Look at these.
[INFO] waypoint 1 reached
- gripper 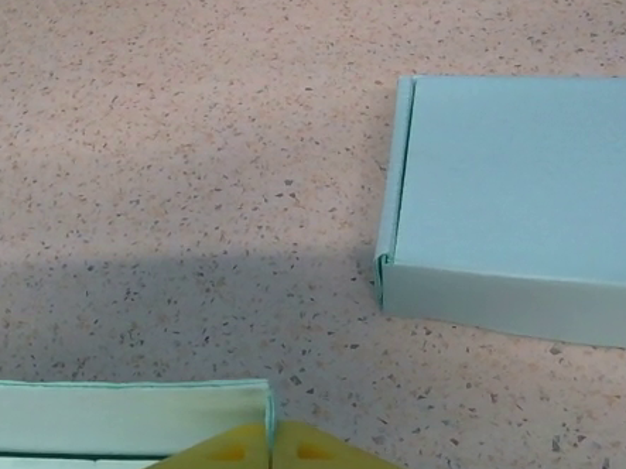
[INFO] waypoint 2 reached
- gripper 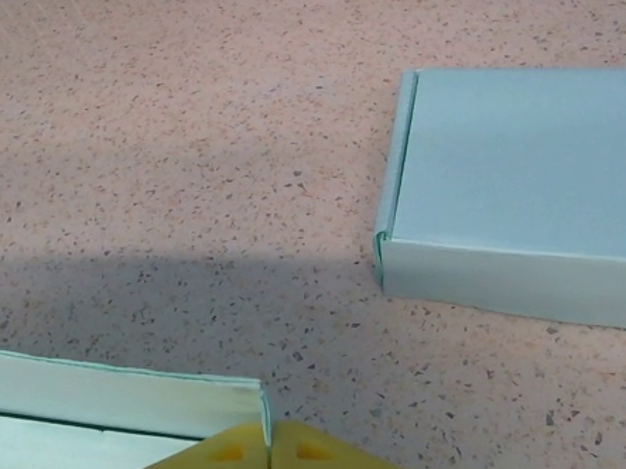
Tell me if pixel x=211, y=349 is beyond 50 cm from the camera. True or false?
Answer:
False
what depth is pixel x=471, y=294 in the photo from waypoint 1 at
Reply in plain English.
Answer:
Its depth is about 21.3 cm.
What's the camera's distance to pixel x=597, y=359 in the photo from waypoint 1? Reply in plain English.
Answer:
It's about 22.0 cm away.
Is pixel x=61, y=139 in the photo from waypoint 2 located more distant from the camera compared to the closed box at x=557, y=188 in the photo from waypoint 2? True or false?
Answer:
True
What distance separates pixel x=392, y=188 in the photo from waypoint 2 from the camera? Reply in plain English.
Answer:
It's 22.9 cm away.
